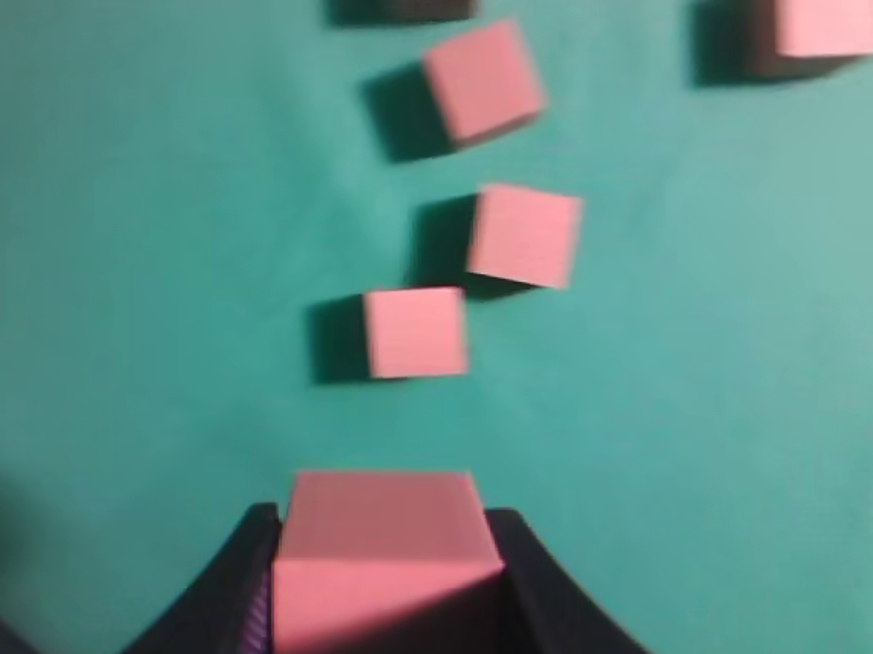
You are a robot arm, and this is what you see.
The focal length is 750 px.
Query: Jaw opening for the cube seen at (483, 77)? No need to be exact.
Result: 3cm
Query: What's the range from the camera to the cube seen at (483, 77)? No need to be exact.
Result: 24cm
